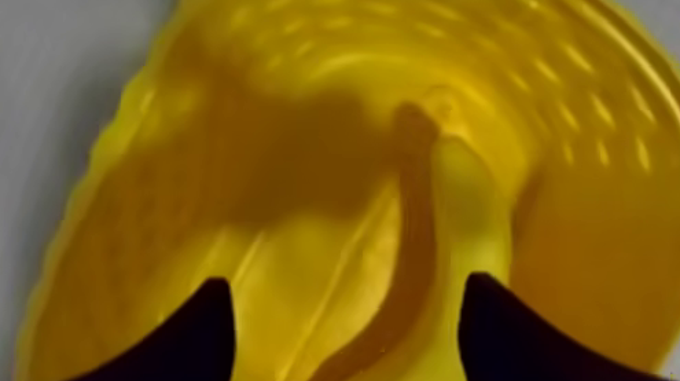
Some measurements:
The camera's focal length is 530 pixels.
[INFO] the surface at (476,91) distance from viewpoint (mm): 254
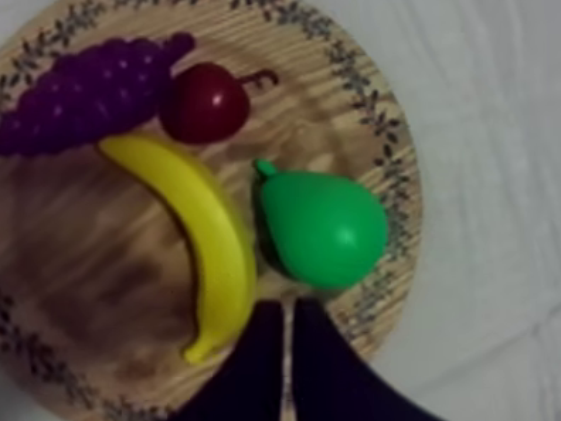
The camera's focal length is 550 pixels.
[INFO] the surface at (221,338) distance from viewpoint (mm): 338
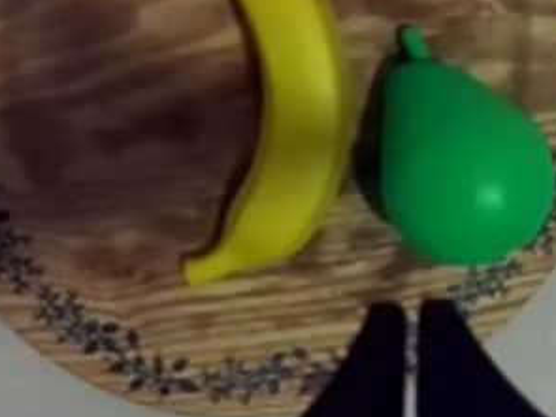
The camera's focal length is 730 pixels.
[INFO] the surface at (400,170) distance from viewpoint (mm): 275
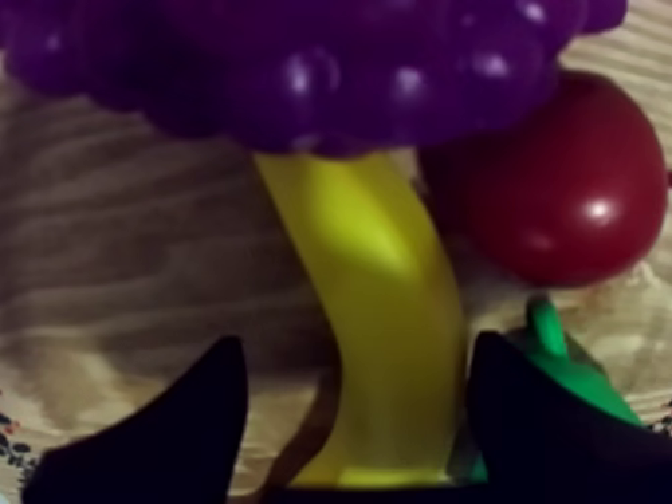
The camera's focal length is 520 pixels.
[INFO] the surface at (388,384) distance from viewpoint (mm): 115
